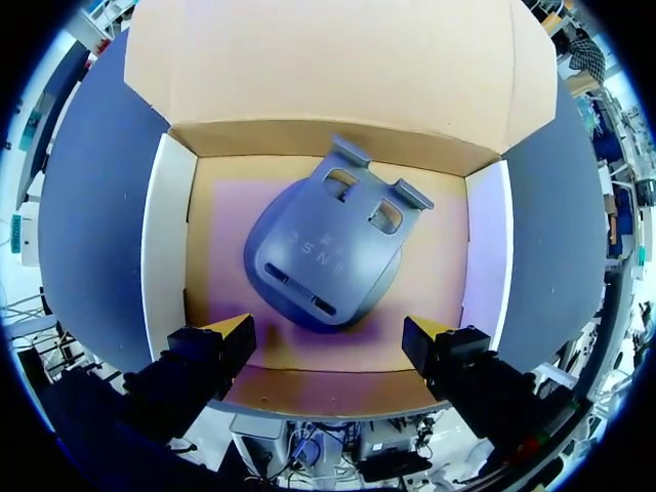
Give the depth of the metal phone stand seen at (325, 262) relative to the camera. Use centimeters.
10.1
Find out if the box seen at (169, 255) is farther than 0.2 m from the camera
No.
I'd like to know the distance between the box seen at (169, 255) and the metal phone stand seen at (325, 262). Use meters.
0.096
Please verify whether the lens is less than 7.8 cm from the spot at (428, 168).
No.
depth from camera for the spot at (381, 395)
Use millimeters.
96
